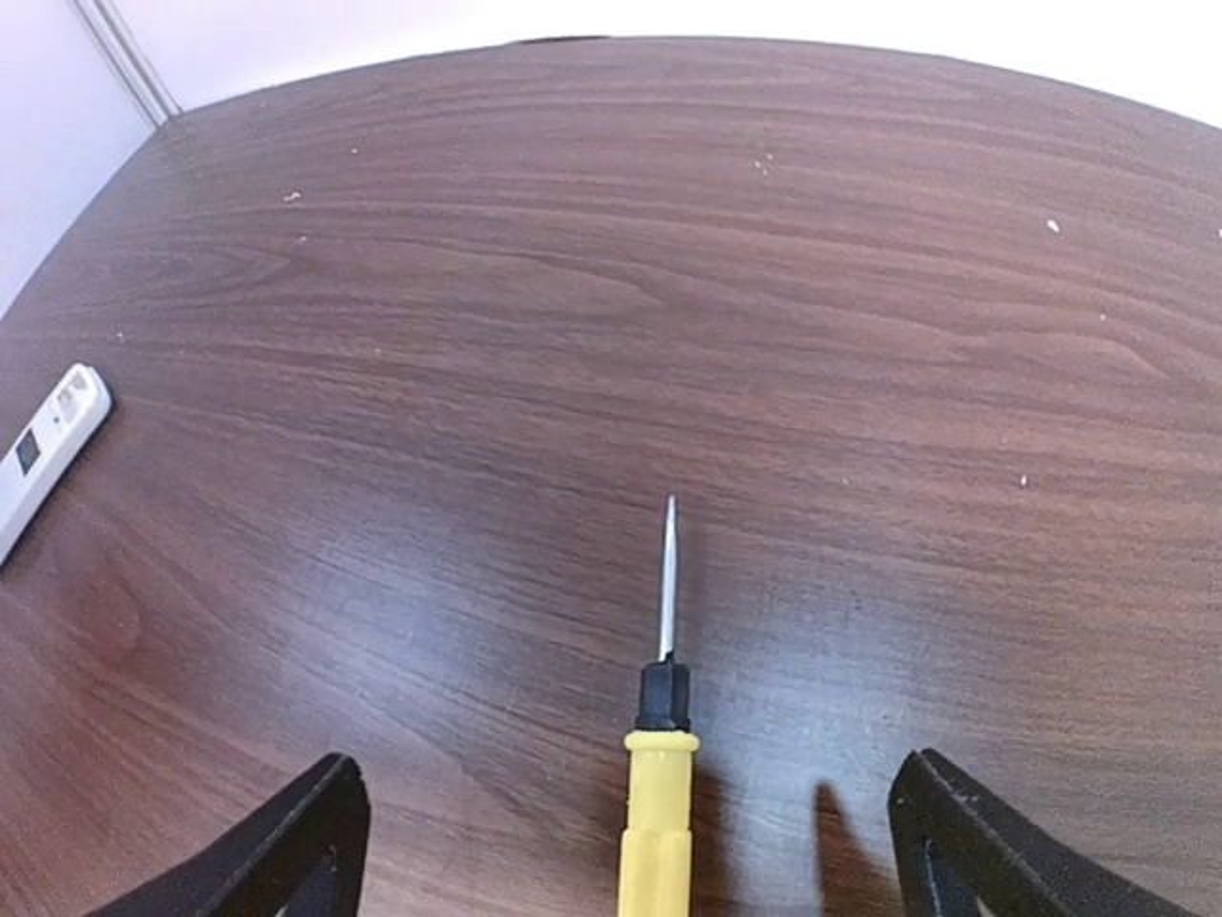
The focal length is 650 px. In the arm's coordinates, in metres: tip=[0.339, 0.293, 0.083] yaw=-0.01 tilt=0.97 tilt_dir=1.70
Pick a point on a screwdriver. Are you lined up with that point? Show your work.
Screwdriver: at (655, 845)
Where the gripper would land, going straight down: (678, 803)
Error right in the picture ~ -0.005 m
Error up in the picture ~ -0.010 m
Picture right, in the arm's axes = (cos(yaw), sin(yaw)) = (cos(-0.01), sin(-0.01)) = (1.000, -0.010)
Picture up, in the arm's axes = (-sin(yaw), cos(yaw)) = (0.010, 1.000)
Move = error right * picture right + error up * picture up = -0.005 * (1.000, -0.010) + (-0.010) * (0.010, 1.000) = (-0.005, -0.010) m
New position = tip + move = (0.339, 0.293) + (-0.005, -0.010) = (0.334, 0.283) m
Length of the move = sqrt((-0.005)**2 + (-0.010)**2) = 0.011 m
Lined up (within 0.02 m)? 0.011 < 0.02, so yes
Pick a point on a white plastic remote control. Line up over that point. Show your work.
White plastic remote control: at (73, 409)
Where the gripper would land, going straight down: (678, 803)
Error right in the picture ~ -0.315 m
Error up in the picture ~ 0.162 m
Picture right, in the arm's axes = (cos(yaw), sin(yaw)) = (cos(-0.01), sin(-0.01)) = (1.000, -0.010)
Picture up, in the arm's axes = (-sin(yaw), cos(yaw)) = (0.010, 1.000)
Move = error right * picture right + error up * picture up = -0.315 * (1.000, -0.010) + 0.162 * (0.010, 1.000) = (-0.313, 0.165) m
New position = tip + move = (0.339, 0.293) + (-0.313, 0.165) = (0.026, 0.458) m
Length of the move = sqrt((-0.313)**2 + 0.165**2) = 0.354 m
Lined up already (within 0.02 m)? 0.354 >= 0.02, so no
